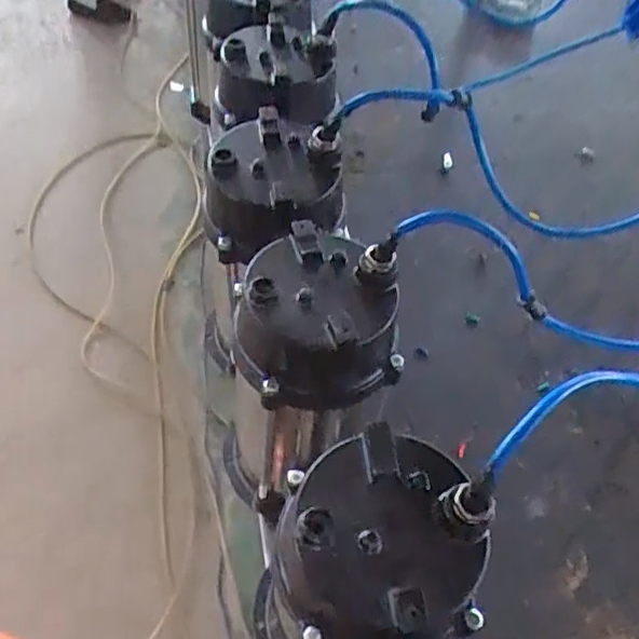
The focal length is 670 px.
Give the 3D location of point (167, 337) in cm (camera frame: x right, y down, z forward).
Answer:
(-34.3, 4.0, 151.2)

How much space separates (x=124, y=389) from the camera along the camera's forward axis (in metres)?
1.548

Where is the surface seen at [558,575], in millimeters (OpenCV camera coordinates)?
(214, 229, 597)

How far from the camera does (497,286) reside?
76.2 cm

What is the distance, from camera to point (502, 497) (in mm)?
638

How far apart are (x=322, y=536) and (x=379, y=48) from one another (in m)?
0.914

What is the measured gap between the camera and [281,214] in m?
0.536

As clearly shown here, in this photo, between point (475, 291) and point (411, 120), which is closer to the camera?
point (475, 291)

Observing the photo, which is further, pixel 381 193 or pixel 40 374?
pixel 40 374

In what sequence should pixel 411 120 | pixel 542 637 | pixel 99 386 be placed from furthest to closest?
1. pixel 99 386
2. pixel 411 120
3. pixel 542 637

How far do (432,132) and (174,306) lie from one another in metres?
0.806

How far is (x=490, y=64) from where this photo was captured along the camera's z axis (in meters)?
1.089

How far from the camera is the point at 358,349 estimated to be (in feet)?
1.460

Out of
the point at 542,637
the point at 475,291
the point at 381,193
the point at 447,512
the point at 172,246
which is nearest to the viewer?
the point at 447,512

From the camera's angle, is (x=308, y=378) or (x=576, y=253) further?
(x=576, y=253)

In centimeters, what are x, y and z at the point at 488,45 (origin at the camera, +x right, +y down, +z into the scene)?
(27.3, -44.2, 107.8)

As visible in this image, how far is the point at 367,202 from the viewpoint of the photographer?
3.222ft

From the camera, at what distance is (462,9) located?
1.113 meters

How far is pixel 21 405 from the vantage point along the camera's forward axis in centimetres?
169.2

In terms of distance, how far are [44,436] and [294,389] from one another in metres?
1.384

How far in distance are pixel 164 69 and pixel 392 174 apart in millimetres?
1547

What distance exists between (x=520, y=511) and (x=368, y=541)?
1.053 feet

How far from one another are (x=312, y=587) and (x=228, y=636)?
967 millimetres
